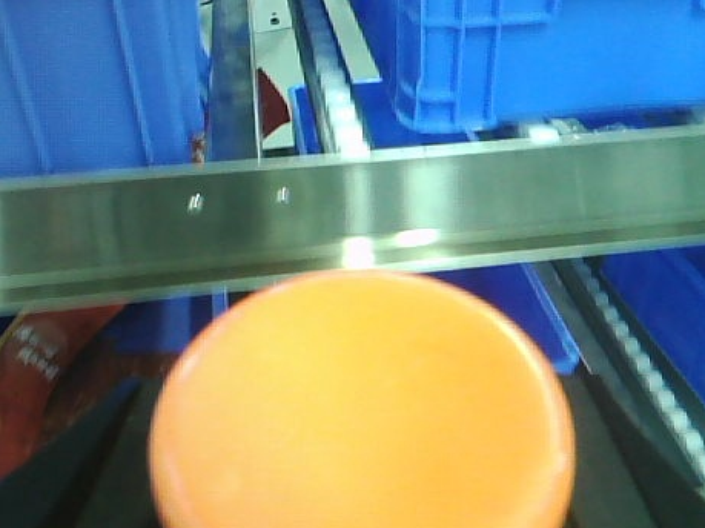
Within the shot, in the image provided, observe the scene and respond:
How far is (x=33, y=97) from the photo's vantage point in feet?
1.496

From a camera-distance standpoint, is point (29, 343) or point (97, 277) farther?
point (29, 343)

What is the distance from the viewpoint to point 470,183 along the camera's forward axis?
52.5 cm

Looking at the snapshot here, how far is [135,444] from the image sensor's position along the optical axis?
0.322 ft

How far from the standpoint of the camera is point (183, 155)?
51.3 centimetres

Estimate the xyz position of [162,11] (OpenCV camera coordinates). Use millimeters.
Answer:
(-107, -142, 417)

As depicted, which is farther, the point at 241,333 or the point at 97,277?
the point at 97,277

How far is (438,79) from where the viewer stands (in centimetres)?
54.4

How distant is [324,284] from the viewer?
0.100m

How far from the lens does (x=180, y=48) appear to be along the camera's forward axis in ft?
1.507

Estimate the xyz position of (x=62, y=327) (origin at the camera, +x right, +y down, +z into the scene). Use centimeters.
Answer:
(-35.0, 7.6, 92.1)

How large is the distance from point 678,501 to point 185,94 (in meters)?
0.452

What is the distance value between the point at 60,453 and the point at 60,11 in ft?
1.293

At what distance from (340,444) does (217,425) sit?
0.046 ft

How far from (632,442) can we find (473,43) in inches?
18.59

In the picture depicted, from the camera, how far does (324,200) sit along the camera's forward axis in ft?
1.661

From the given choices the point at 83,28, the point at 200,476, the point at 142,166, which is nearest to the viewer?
the point at 200,476

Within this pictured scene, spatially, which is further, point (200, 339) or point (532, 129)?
point (532, 129)

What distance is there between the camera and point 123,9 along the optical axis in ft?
1.385

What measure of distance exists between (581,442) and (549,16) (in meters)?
0.486

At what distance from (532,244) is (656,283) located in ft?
1.891

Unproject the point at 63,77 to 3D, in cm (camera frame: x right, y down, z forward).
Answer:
(-17.5, -11.3, 45.3)

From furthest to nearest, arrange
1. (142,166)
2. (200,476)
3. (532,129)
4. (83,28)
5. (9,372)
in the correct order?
(9,372) → (532,129) → (142,166) → (83,28) → (200,476)
